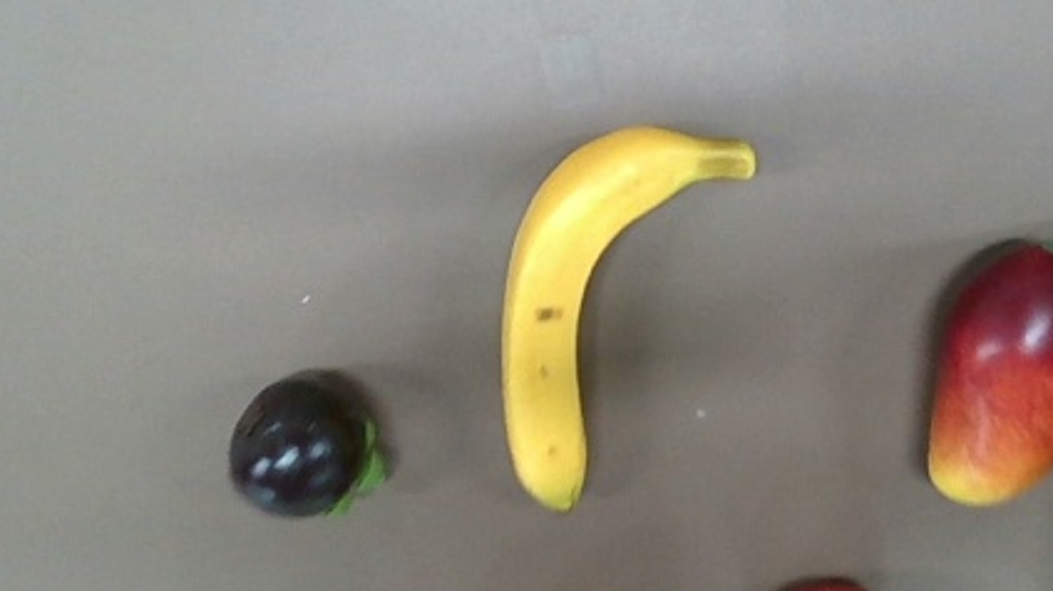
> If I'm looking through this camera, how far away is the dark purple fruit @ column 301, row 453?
~0.415 m
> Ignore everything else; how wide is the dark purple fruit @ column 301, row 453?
~0.064 m
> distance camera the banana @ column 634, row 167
~0.397 m
